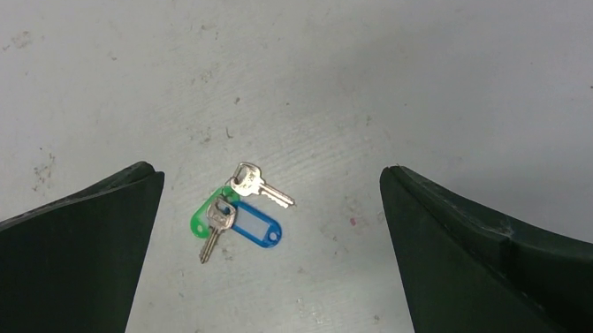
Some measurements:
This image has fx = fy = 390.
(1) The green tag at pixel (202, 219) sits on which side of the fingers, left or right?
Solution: left
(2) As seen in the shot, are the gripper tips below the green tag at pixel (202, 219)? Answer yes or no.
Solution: no
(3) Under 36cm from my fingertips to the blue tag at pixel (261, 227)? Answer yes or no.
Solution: yes
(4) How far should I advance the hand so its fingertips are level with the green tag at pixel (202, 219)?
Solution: 5.5cm
